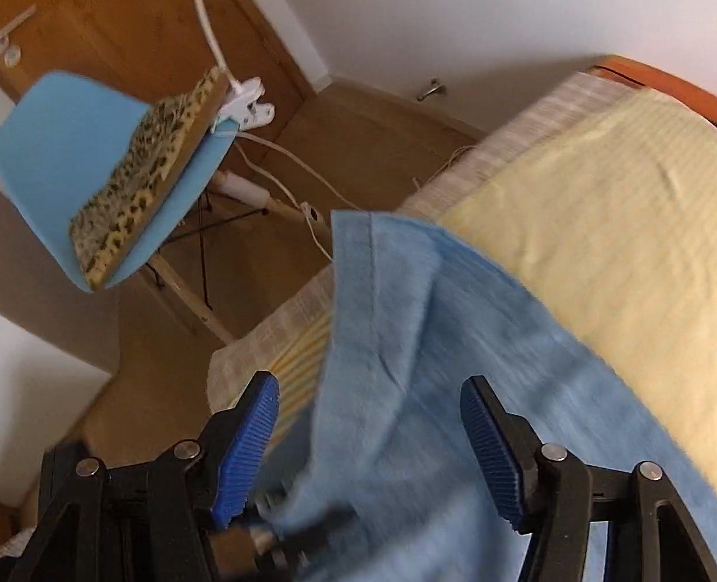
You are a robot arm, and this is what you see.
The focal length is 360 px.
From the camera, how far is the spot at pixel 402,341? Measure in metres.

Depth: 0.226 metres.

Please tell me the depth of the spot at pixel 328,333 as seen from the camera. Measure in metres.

I'd estimate 0.277 metres.

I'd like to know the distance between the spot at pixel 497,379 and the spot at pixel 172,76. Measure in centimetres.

Looks like 130.2 centimetres.

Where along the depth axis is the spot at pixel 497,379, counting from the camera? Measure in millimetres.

The camera is 186 millimetres from the spot at pixel 497,379.

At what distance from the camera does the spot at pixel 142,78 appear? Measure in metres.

I'd say 0.868 metres.

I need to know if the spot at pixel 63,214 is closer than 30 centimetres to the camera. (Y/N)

N

